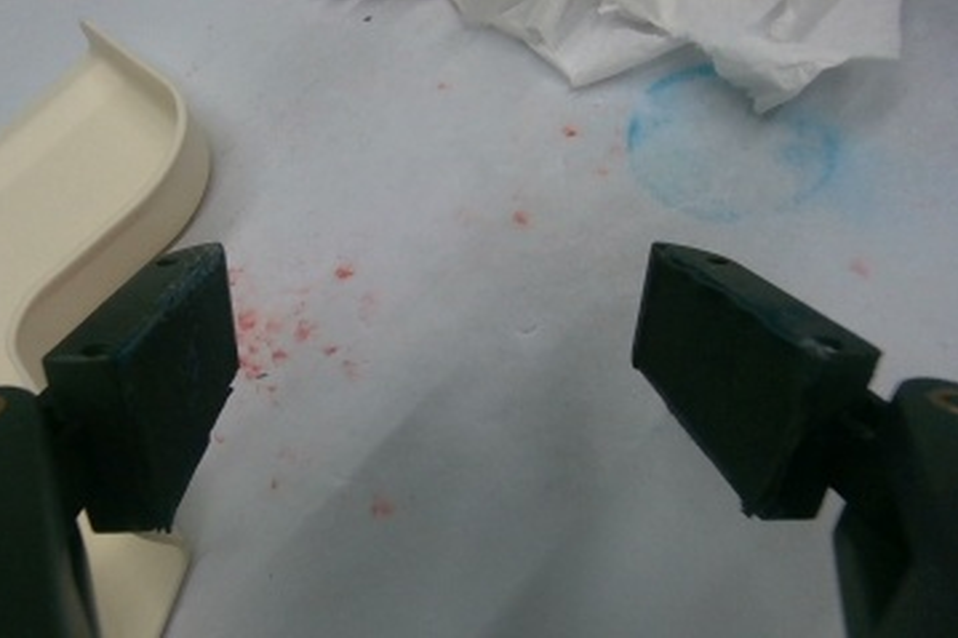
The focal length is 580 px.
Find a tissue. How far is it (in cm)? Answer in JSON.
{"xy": [772, 41], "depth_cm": 14.4}
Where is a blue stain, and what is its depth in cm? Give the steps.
Pixel: (729, 164)
Edges: (634, 112), (814, 193)
Size in pixels = sqrt((814 - 634)**2 + (193 - 112)**2) = 197 px
Real size ~ 4.6 cm
Distance = focal length * real size / size in pixels = 580 * 4.6 / 197 = 13.5 cm
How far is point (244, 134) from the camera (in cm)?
17.8
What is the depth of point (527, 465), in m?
0.12
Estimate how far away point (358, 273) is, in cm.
14.5
